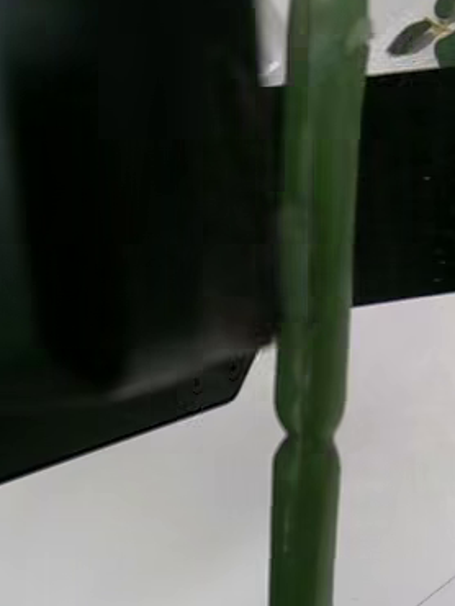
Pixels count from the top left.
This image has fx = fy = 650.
Depth reading at pixel (x=391, y=449)? Tell me briefly.

Roughly 387 mm from the viewpoint.

Next, the distance between pixel (x=148, y=423) and pixel (x=360, y=451). Tell me briefly.

About 327 mm.

Measured from the camera, is pixel (x=148, y=423) farther than pixel (x=360, y=451)?

nope

